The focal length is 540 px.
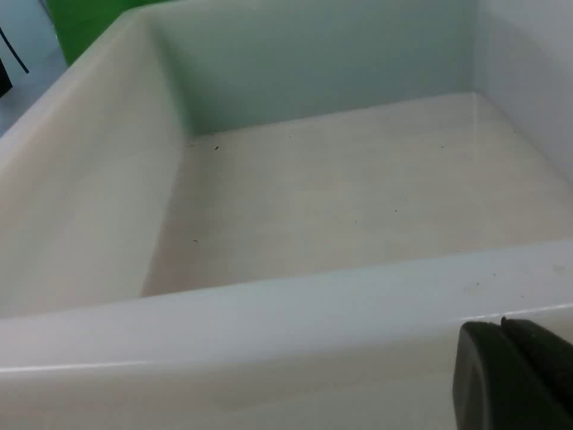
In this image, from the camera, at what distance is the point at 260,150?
1.805 ft

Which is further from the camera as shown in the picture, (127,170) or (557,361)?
(127,170)

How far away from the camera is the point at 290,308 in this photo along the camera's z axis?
0.508 feet

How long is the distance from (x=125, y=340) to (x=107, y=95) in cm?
29.8

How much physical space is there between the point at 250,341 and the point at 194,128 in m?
0.502

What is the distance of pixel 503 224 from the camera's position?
39.1cm

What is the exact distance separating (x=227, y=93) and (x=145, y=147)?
16.7 cm

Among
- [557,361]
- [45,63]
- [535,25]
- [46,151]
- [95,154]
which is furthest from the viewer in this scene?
[45,63]

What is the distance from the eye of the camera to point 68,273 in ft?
0.997

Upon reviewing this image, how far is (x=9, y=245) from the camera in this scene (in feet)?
0.846

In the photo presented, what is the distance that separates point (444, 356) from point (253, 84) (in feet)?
1.635

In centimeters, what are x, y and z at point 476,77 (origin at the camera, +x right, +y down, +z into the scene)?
(20.6, -14.9, 58.5)

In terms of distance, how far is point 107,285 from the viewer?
0.345 meters

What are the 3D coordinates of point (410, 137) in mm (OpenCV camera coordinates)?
(120, -75, 521)

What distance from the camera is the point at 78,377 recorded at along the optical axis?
6.01 inches

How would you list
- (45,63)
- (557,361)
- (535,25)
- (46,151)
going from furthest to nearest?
(45,63), (535,25), (46,151), (557,361)

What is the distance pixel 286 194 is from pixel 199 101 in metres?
0.204

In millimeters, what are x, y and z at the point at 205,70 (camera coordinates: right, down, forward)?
(-88, -158, 593)

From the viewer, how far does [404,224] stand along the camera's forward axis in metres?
0.409

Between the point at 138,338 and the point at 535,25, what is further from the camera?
the point at 535,25

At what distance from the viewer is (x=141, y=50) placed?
51.3 cm

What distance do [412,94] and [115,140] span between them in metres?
0.343

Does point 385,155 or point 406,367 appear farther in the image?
point 385,155
